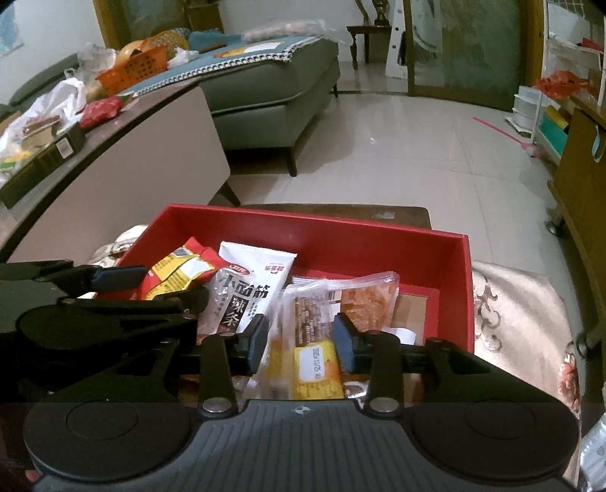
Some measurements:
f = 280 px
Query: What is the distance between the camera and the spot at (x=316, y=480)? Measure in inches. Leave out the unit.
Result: 1.4
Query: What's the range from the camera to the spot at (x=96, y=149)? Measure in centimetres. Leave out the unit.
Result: 34.1
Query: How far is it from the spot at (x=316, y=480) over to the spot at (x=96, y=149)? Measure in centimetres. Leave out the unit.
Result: 50.0
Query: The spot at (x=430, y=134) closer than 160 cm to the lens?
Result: Yes
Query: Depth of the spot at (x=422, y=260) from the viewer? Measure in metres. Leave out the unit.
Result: 0.213
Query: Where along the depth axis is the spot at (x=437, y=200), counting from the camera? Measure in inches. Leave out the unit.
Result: 28.6
